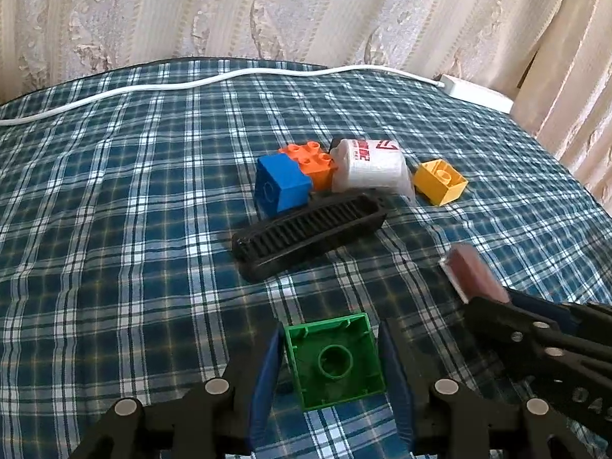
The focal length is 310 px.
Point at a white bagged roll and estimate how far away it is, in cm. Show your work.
Pixel: (372, 165)
Edges: (333, 161), (411, 174)
Size in pixels = sqrt((411 - 333)^2 + (174 - 161)^2) = 79 px
Actual size ≈ 5.3 cm
Depth = focal length * actual size / size in pixels = 310 * 5.3 / 79 = 20.8 cm
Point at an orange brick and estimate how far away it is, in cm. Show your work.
Pixel: (311, 162)
Edges: (295, 144), (331, 184)
Size in pixels = sqrt((331 - 295)^2 + (184 - 144)^2) = 54 px
Actual size ≈ 3.7 cm
Depth = focal length * actual size / size in pixels = 310 * 3.7 / 54 = 21.2 cm
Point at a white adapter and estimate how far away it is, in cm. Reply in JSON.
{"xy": [474, 92], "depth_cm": 46.8}
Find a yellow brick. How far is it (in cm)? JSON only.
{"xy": [440, 181], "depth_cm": 22.0}
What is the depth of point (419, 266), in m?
0.18
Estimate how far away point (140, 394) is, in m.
0.10
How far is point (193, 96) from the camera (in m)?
0.27
